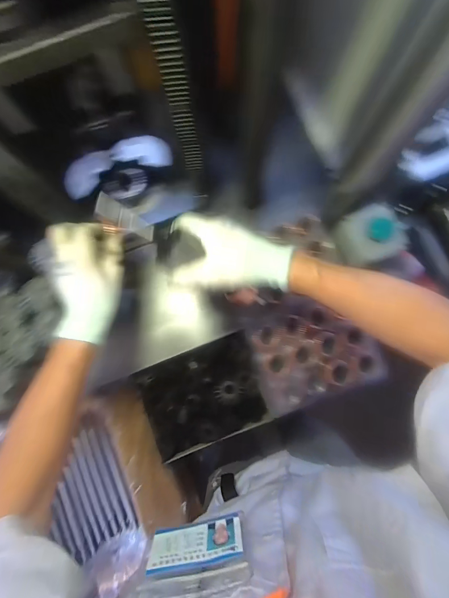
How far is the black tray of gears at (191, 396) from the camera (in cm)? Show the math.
Endpoints: (147, 417), (256, 373)
True span: about 20.8 cm
Span in the image = sqrt((256 - 147)^2 + (417 - 373)^2) = 118 px
Focal length: about 320 px
Distance = focal length * true span / span in the image = 320 * 20.8 / 118 = 56.4 cm
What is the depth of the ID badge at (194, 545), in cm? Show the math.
Endpoints: (147, 559), (242, 537)
True span: about 9.3 cm
Span in the image = sqrt((242 - 147)^2 + (559 - 537)^2) = 98 px
Distance = focal length * true span / span in the image = 320 * 9.3 / 98 = 30.4 cm
